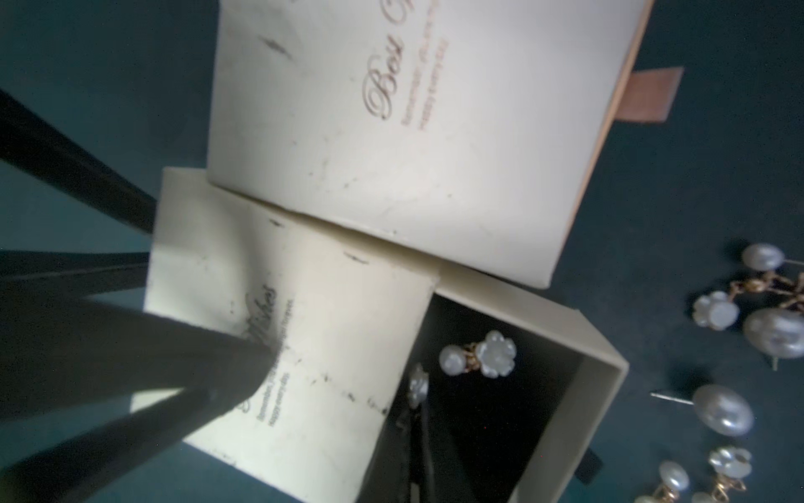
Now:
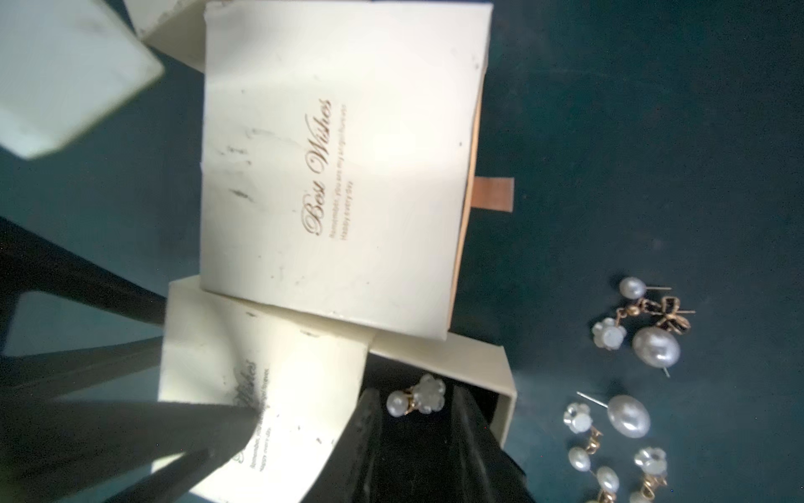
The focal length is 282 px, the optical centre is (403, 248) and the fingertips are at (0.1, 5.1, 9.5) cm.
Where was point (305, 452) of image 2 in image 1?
[330, 410]
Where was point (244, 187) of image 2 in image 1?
[281, 36]
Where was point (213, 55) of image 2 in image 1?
out of view
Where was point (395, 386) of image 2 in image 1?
[448, 341]
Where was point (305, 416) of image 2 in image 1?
[336, 364]
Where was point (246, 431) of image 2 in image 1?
[256, 374]
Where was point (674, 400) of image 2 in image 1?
[773, 399]
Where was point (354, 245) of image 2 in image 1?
[436, 139]
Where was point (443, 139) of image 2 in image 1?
out of view
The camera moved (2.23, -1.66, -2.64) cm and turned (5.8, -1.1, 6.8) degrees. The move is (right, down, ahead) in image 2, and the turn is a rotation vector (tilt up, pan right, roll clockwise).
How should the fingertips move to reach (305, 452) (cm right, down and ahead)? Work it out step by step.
Match in image 1: (330, 410)
Lens distortion: small
Without the rotation = (330, 410) rotated by (-5.8, 1.1, -6.8) degrees = (354, 458)
Shift in x = 354 − 305 = 49 px
Pixels from centre = 354 − 403 = -49 px
Depth = (focal length × move right − pixels from centre × move ahead) ÷ shift = (282 × 2.23 − (-49) × (-2.64)) ÷ 49 = (628.86 − 129.36) ÷ 49 = 499.5 ÷ 49 = 10.2 cm
Right of the camera ≈ -3.6 cm
Down from the camera ≈ 6.9 cm
Offset = (right, down, depth) − fingertips = (-3.6, 6.9, 10.2) − (0.1, 5.1, 9.5) = (-3.7, 1.8, 0.7) cm
Would closing now pinch that exact spot? no
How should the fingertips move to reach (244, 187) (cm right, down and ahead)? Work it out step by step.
Match in image 1: (281, 36)
Lens distortion: small
Without the rotation = (281, 36) rotated by (-5.8, 1.1, -6.8) degrees = (274, 93)
Shift in y = 93 − 187 = -94 px
Pixels from centre = 93 − 248 = -155 px
Depth = (focal length × move down − pixels from centre × move ahead) ÷ shift = (282 × (-1.66) − (-155) × (-2.64)) ÷ (-94) = (-468.12 − 409.2) ÷ (-94) = -877.32 ÷ (-94) = 9.3 cm
Right of the camera = (x − centre x) × depth ÷ focal length = (244 − 403) × 9.3 ÷ 282 = -5.2 cm
Down from the camera = (y − centre y) × depth ÷ focal length = (187 − 248) × 9.3 ÷ 282 = -2.0 cm
Offset = (right, down, depth) − fingertips = (-5.2, -2.0, 9.3) − (0.1, 5.1, 9.5) = (-5.3, -7.1, -0.2) cm
Would closing now pinch that exact spot? no
